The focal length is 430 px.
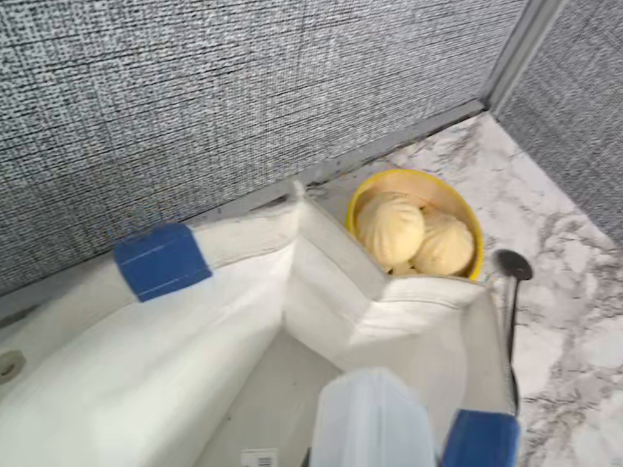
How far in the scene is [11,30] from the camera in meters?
0.293

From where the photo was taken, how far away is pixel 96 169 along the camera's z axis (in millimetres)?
408

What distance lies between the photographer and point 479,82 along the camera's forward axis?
699 millimetres

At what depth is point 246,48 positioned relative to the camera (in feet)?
1.314

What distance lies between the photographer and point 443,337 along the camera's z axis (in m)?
0.262

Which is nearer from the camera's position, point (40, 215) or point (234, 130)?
point (40, 215)

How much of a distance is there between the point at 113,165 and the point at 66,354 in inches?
8.92

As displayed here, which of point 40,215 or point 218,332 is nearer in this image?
point 218,332

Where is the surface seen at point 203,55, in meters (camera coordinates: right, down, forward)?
(-0.091, -0.146, 0.382)

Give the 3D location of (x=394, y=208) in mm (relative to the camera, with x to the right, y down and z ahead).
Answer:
(90, -25, 443)

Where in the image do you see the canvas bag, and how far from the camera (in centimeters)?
(106,418), 28.3 centimeters

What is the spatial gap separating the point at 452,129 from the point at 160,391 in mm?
533

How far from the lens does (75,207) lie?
1.397 ft

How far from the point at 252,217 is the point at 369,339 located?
12.7cm

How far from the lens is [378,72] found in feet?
1.740

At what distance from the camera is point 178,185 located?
18.75 inches

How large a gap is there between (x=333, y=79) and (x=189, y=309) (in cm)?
33.0

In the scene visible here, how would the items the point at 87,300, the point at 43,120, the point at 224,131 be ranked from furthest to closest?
the point at 224,131 → the point at 43,120 → the point at 87,300
